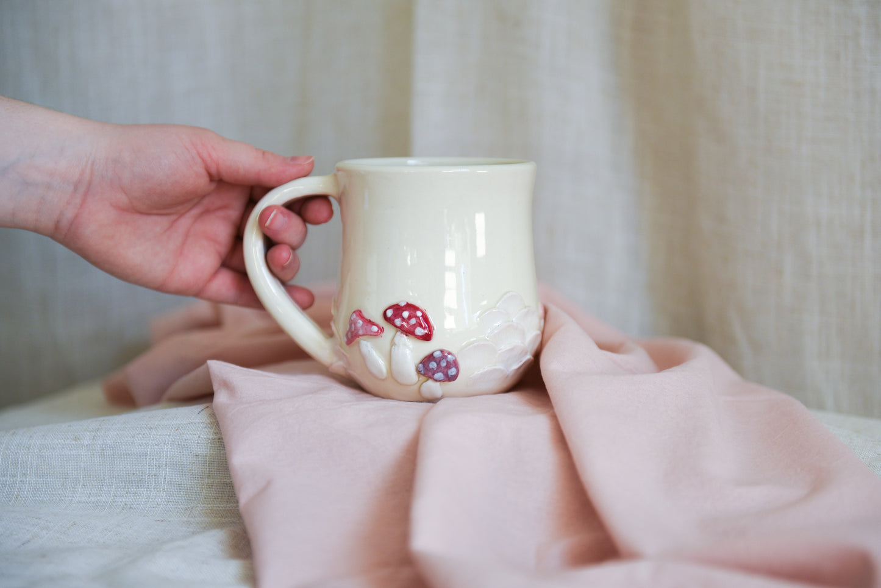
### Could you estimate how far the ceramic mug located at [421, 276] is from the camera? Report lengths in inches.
15.4 inches.

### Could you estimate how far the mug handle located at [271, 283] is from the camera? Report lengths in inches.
16.9 inches.

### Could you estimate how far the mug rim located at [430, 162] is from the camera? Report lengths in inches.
17.4 inches.

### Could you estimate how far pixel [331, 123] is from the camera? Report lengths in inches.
24.6 inches.

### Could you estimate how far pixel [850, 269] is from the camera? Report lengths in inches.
19.4 inches.

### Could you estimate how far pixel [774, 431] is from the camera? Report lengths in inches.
15.5 inches.

